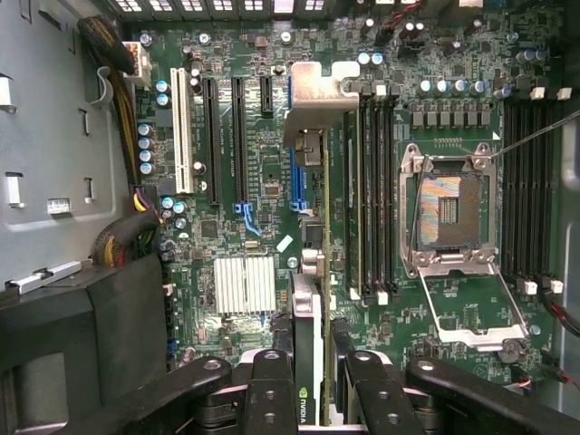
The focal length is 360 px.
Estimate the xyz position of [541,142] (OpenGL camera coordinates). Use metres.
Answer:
(0.194, 0.061, -0.272)

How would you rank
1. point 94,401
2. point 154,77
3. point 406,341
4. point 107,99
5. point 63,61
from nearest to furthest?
1. point 94,401
2. point 63,61
3. point 107,99
4. point 154,77
5. point 406,341

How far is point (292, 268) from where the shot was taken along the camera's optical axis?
0.27 m

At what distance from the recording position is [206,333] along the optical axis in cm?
27.2

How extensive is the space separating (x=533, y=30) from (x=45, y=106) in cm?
33.0

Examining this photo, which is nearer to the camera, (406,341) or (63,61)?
(63,61)

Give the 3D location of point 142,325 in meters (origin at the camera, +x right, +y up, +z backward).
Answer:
(-0.085, -0.060, -0.207)

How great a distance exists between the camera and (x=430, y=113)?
26.3cm

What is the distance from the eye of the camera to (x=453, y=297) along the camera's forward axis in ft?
0.93

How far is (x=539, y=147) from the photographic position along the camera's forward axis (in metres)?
0.27

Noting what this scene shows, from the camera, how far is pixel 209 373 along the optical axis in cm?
9.6

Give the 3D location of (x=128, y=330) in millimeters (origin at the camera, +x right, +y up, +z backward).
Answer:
(-84, -57, -186)

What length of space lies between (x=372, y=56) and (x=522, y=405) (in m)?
0.24

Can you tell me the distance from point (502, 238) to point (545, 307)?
65 millimetres

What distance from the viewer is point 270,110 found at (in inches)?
10.13

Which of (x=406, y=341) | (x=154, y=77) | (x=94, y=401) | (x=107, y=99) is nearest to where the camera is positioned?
(x=94, y=401)

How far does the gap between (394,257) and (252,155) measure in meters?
0.13

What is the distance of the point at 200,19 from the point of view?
25.3 centimetres

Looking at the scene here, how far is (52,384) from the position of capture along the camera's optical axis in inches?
5.55

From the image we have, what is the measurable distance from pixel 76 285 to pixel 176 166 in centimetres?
11.7

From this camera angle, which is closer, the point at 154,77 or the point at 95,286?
the point at 95,286

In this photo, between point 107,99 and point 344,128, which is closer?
point 107,99

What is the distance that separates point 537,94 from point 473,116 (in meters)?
0.04
